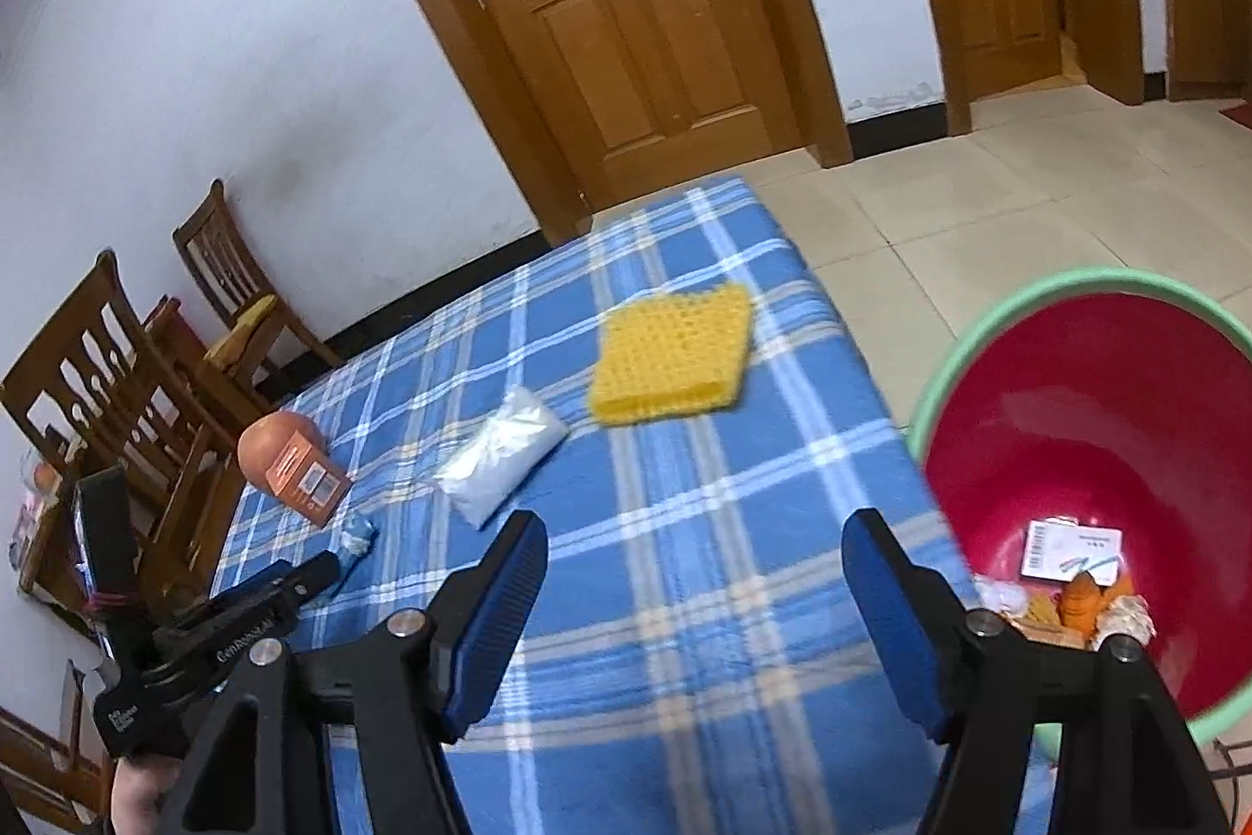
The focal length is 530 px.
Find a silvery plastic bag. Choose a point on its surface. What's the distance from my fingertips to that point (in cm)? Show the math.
Where the fingertips would meet: at (696, 528), depth ≈ 12.9 cm
Silvery plastic bag: at (515, 438), depth ≈ 24.8 cm
Forward = object depth − fingertip depth = 24.8 − 12.9 = 11.9 cm
Right of the fingertips ≈ -8.7 cm
Down from the fingertips ≈ -0.9 cm
Total distance = √(forward² + right² + down²) = √(11.9² + (-8.7)² + (-0.9)²) = 14.8 cm
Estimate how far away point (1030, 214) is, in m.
1.073
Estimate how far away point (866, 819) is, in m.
0.114
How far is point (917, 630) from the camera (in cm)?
7.5
